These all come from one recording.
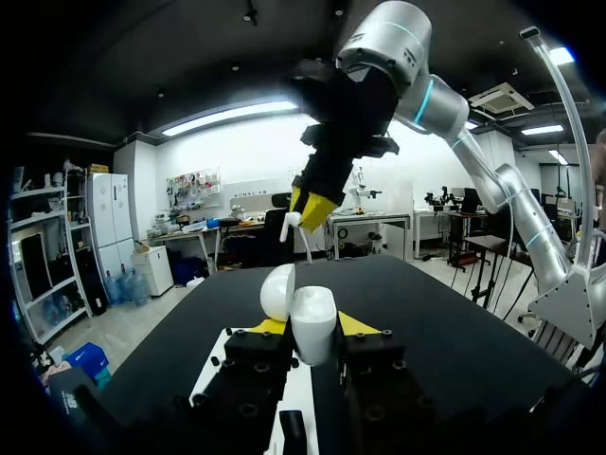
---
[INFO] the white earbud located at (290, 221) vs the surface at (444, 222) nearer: The white earbud located at (290, 221)
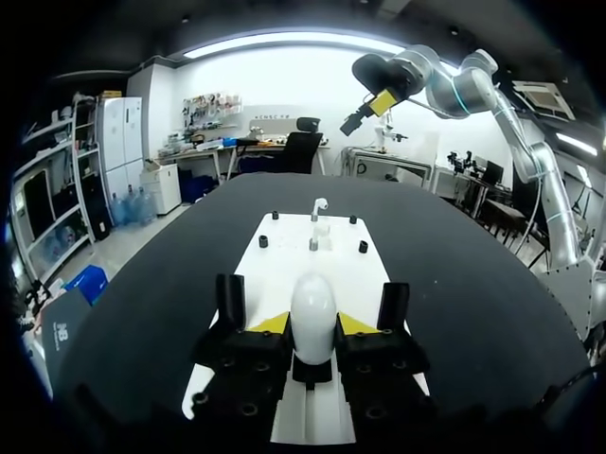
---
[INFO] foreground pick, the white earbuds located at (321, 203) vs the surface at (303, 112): The white earbuds located at (321, 203)
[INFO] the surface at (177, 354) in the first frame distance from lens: 24 centimeters
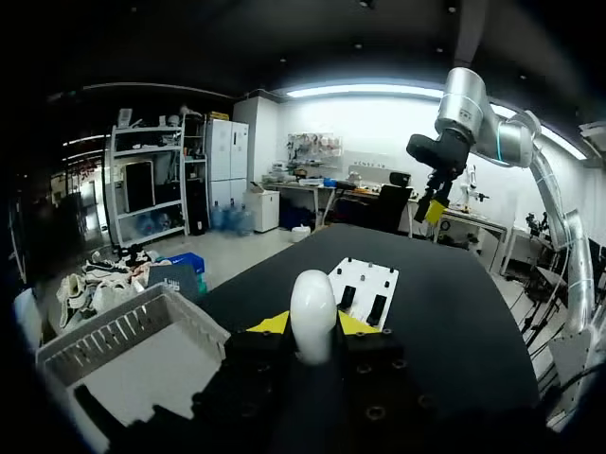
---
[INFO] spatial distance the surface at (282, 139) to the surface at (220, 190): 168 centimeters
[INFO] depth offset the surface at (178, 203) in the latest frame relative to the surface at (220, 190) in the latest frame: -58 centimeters
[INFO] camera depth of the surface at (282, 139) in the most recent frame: 372 centimeters
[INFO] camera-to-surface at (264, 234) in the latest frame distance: 295 centimeters
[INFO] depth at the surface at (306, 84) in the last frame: 273 centimeters
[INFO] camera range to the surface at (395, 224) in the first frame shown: 255 centimeters
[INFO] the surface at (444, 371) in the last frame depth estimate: 21 centimeters
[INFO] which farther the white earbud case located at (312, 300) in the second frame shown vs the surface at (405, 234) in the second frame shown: The surface at (405, 234) in the second frame shown
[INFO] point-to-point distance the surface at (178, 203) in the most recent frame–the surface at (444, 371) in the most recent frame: 330 centimeters
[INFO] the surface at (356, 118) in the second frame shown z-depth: 29 centimeters
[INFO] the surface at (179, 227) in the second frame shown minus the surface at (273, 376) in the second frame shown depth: 22 centimeters
